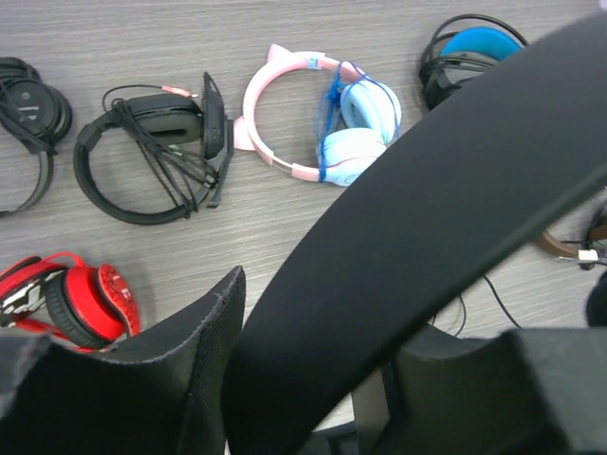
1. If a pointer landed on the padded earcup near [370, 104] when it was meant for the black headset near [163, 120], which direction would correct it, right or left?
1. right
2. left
2
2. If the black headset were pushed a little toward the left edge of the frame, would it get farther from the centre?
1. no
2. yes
2
